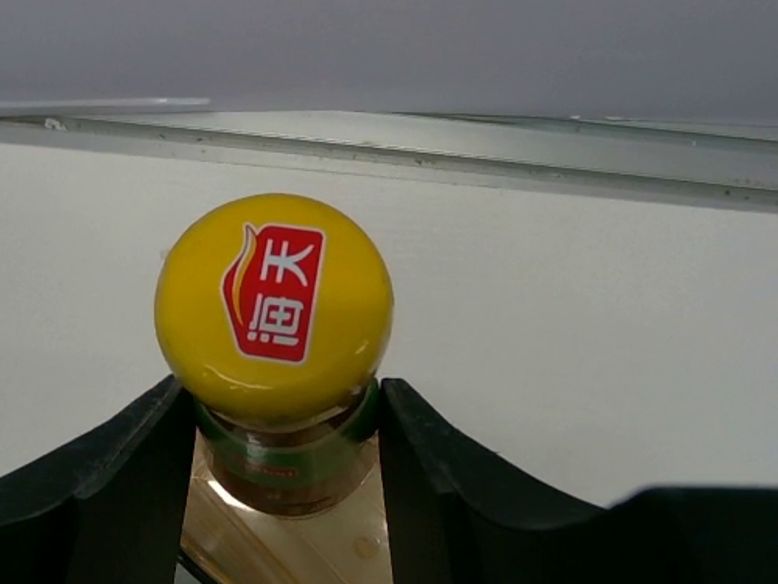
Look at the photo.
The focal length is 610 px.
Q: How wide does the yellow-capped sauce bottle near (274, 299) measure, in centimetres?
A: roughly 3.3 centimetres
Q: What depth would a depth sensor at the camera report for the yellow-capped sauce bottle near (274, 299), in centimetres?
A: roughly 9.2 centimetres
